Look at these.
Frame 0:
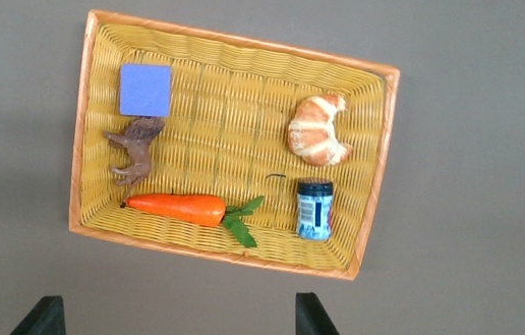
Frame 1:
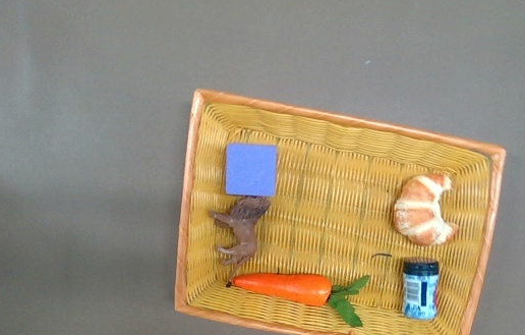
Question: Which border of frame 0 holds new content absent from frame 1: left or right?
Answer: right

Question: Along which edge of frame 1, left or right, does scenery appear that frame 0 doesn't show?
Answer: left

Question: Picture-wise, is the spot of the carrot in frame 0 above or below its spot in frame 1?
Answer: above

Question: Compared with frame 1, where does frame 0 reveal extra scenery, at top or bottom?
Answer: bottom

